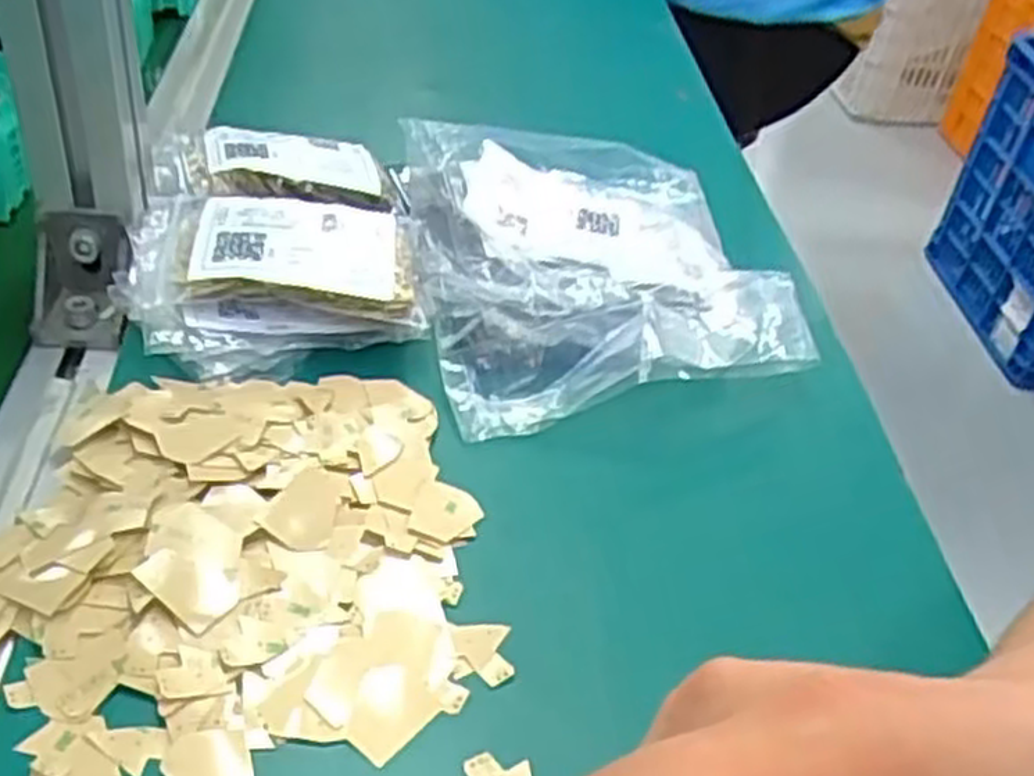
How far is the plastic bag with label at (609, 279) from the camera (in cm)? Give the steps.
Endpoints: (419, 287), (797, 287)
Physical span ≈ 16.7 cm
Span in pixels = 797 - 419 = 378 px
Focal length ≈ 1040 px
Distance from the camera = focal length · physical span / span in pixels = 1040 · 16.7 / 378 = 45.9 cm
